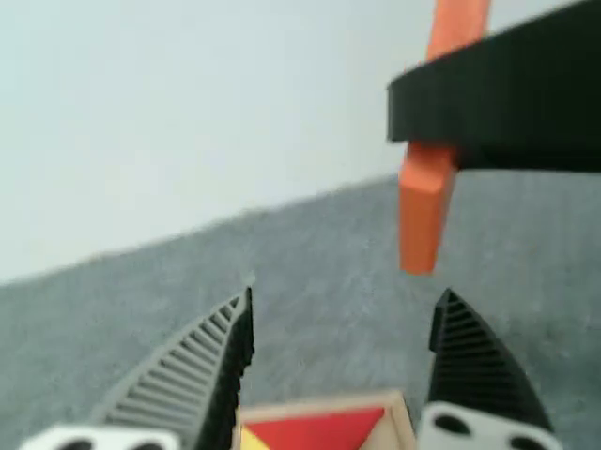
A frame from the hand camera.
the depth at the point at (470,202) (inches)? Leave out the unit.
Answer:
15.3
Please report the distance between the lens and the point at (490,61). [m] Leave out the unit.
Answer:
0.063
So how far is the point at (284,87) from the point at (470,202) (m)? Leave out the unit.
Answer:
0.221
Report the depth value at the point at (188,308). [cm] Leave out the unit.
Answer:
35.0
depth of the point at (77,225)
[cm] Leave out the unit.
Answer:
47.0
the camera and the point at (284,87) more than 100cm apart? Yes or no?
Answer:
no
